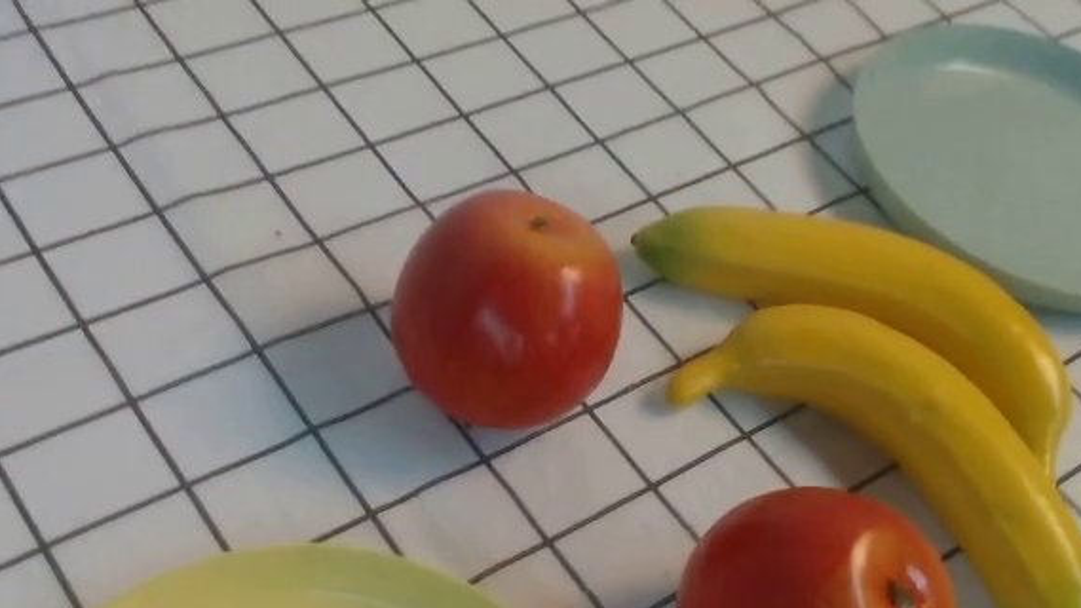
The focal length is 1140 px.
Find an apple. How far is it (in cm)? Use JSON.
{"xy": [508, 304], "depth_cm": 37.0}
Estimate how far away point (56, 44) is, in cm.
51.4
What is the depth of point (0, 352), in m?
0.42
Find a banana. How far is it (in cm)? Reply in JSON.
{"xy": [833, 360], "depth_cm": 42.2}
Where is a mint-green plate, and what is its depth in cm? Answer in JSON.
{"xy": [1005, 147], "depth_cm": 57.0}
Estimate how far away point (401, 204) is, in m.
0.49
